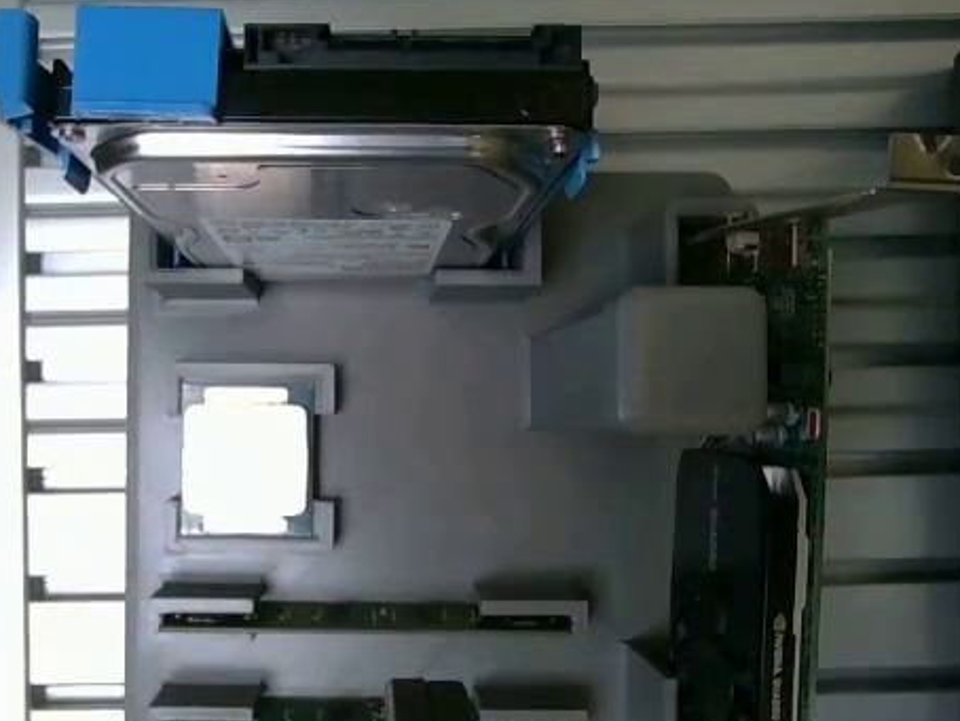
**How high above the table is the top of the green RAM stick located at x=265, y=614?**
0.022 m.

